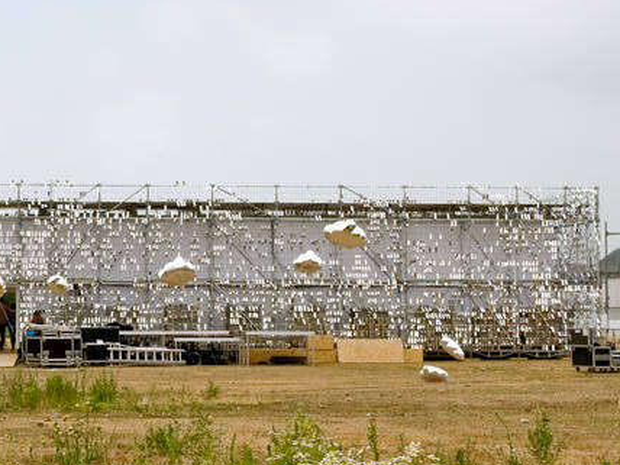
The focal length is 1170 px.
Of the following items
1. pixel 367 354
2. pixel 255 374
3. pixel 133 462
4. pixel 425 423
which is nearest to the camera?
pixel 133 462

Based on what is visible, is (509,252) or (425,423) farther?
(509,252)

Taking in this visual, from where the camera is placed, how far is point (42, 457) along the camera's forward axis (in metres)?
11.9

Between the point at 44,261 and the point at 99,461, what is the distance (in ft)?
102

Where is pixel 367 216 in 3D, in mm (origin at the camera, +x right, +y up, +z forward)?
(2112, 573, 44240)

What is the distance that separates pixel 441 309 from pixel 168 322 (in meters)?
10.1

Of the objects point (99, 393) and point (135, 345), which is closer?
point (99, 393)

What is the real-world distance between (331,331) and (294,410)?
927 inches

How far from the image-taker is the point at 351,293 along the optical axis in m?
42.9

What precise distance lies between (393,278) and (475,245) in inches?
142

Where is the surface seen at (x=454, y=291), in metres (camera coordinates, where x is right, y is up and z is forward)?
(5.29, -2.22, 43.73)

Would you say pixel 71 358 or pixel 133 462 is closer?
pixel 133 462

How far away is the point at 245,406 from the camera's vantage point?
19.8m

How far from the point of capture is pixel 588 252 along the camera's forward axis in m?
45.2

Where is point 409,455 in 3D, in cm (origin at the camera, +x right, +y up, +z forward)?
(79, -179, 941)

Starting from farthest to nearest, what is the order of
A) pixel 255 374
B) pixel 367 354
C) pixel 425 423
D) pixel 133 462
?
1. pixel 367 354
2. pixel 255 374
3. pixel 425 423
4. pixel 133 462

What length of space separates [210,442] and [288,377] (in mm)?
18147

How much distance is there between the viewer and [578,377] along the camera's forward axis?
3041cm

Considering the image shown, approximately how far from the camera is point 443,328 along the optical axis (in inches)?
1693

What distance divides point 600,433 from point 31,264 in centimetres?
2961

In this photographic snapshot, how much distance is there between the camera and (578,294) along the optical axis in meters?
44.5

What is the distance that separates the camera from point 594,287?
44.7 meters

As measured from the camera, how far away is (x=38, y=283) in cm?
4093
